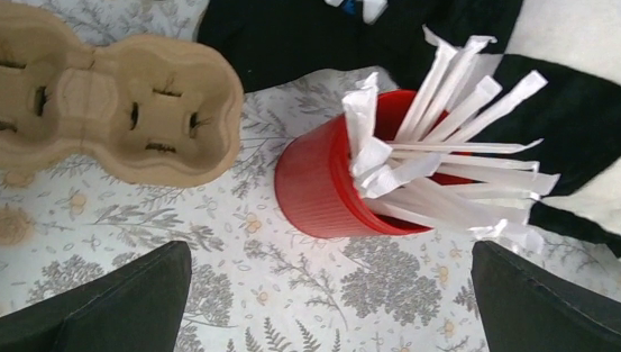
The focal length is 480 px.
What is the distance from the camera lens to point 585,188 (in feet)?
1.522

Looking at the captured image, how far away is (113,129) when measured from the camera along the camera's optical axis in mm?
352

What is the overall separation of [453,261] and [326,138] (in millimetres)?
255

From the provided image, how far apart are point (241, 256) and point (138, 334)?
331 millimetres

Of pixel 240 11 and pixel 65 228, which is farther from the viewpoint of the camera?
pixel 240 11

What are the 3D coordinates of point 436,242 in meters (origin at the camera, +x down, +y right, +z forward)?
(0.073, 0.138, 0.521)

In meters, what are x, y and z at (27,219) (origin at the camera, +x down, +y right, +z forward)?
(0.034, -0.217, 0.383)

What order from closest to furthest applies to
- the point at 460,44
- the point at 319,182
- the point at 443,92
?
the point at 443,92 < the point at 319,182 < the point at 460,44

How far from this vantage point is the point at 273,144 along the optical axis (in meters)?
0.465

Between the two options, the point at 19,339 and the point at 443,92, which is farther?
the point at 443,92

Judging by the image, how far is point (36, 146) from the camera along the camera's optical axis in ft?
1.060

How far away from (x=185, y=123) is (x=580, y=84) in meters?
0.342

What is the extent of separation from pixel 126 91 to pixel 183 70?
46 mm

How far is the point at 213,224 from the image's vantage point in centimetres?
43.5

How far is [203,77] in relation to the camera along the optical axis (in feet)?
1.256

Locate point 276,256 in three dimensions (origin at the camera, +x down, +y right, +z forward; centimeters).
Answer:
(7.5, -3.1, 45.2)

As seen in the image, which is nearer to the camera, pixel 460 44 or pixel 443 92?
pixel 443 92

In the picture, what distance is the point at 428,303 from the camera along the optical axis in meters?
0.507

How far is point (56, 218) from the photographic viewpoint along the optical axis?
1.280ft

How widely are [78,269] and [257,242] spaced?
14.7cm

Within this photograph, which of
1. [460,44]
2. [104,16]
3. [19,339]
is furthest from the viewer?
[460,44]

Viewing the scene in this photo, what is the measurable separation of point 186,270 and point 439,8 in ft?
1.343

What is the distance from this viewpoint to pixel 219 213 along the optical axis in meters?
0.438
